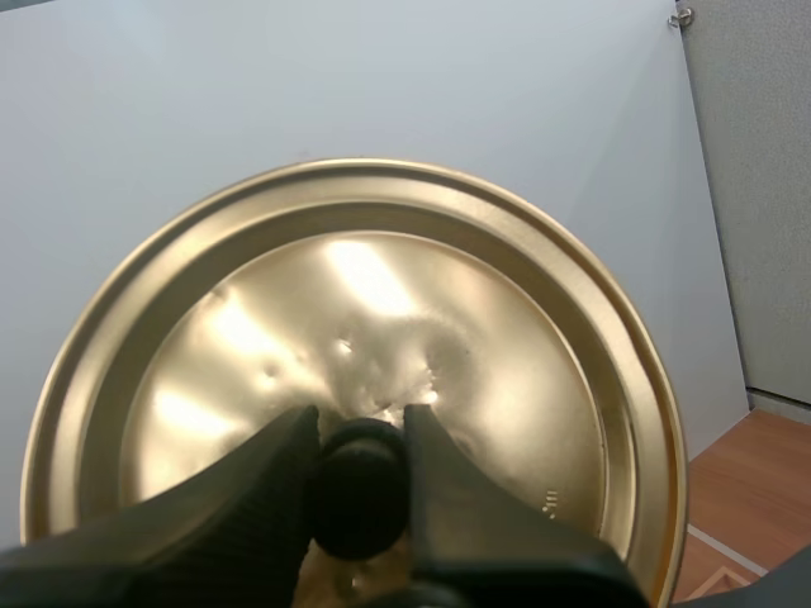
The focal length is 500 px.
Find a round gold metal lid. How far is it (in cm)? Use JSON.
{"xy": [352, 288], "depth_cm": 14.1}
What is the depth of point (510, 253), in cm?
13.7
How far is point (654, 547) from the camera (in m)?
0.128
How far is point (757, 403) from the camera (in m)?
0.809
